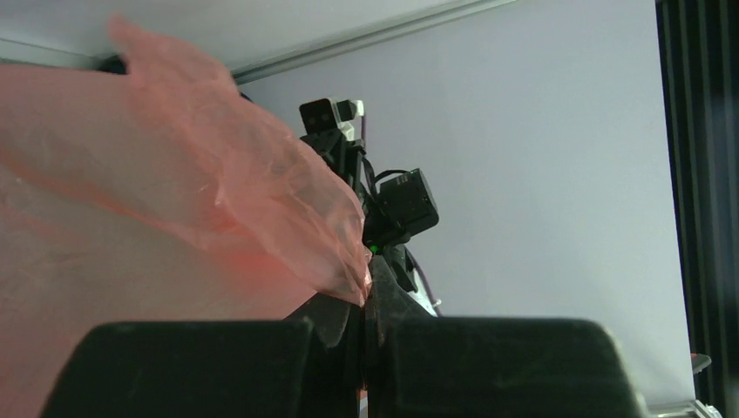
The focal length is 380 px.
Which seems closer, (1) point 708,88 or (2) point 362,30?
(2) point 362,30

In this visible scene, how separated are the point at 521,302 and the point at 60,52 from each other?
0.966 metres

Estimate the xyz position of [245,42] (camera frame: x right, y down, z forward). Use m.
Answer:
(-0.224, -0.307, 0.677)

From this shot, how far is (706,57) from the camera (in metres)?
2.091

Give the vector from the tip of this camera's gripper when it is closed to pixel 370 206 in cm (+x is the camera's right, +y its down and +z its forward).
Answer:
(0.5, -2.3, 29.3)

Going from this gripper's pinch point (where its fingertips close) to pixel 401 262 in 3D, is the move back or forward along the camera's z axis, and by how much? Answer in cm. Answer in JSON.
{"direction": "forward", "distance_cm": 31.9}

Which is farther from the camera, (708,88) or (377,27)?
(708,88)

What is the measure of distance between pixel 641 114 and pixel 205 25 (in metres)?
0.848

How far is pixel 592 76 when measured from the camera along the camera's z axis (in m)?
0.772

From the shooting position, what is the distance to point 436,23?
773 mm

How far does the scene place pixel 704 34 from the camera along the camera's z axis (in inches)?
80.17

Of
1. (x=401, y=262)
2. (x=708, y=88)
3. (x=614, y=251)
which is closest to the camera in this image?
(x=401, y=262)

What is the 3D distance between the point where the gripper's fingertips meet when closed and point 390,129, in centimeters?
72.7

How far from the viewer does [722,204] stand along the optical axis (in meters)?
2.244

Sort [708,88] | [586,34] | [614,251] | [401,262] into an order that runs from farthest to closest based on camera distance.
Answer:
[708,88]
[614,251]
[586,34]
[401,262]

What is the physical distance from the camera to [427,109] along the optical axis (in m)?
0.827

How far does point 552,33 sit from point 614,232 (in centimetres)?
45.4

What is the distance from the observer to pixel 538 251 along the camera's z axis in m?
0.867

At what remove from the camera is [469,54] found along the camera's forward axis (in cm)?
79.1

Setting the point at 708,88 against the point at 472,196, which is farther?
the point at 708,88

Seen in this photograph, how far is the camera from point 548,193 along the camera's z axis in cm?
83.7

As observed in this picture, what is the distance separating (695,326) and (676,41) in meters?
1.989

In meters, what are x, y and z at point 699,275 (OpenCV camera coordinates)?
(2.284, 0.442, 2.573)

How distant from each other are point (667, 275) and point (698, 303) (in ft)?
8.114

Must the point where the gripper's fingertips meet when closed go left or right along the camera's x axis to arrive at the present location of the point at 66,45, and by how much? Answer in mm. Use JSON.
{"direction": "left", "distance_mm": 380}

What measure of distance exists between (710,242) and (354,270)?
318.5cm

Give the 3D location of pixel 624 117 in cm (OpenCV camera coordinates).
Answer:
(53.7, -19.9, 78.3)
